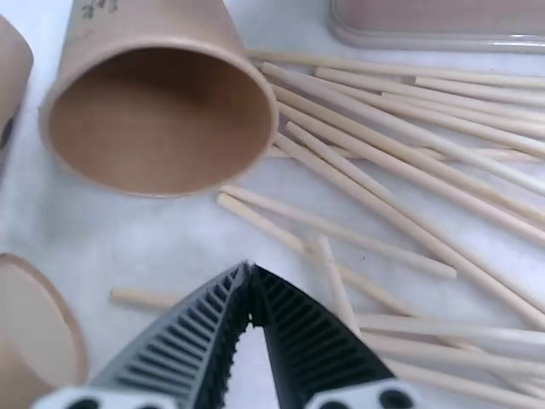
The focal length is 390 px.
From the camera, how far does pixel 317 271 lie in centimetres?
14.5

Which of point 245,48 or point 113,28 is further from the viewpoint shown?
point 245,48

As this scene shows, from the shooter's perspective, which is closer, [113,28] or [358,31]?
[113,28]

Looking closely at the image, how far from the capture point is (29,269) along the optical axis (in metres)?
0.14

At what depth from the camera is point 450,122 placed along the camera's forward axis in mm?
155

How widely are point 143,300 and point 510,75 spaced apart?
16.7 cm

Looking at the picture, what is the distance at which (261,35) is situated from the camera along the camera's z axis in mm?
171

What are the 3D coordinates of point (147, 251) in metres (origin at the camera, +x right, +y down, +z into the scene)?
(-0.045, 0.020, 0.149)

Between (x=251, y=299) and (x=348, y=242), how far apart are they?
0.05m

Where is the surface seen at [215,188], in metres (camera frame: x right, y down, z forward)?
(-0.018, -0.004, 0.143)

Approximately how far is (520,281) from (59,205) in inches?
7.05

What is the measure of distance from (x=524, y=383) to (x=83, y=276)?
16.5 centimetres

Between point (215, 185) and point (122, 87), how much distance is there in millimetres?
53

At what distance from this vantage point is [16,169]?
6.29 inches

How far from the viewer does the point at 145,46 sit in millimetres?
90

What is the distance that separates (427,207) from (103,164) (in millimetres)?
119

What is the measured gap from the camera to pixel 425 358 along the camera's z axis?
13.6cm

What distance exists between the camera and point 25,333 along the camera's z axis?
0.13 m

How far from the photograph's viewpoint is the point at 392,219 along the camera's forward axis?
148 millimetres

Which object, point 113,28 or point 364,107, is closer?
point 113,28

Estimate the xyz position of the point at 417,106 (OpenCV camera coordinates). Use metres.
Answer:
(0.062, -0.038, 0.158)
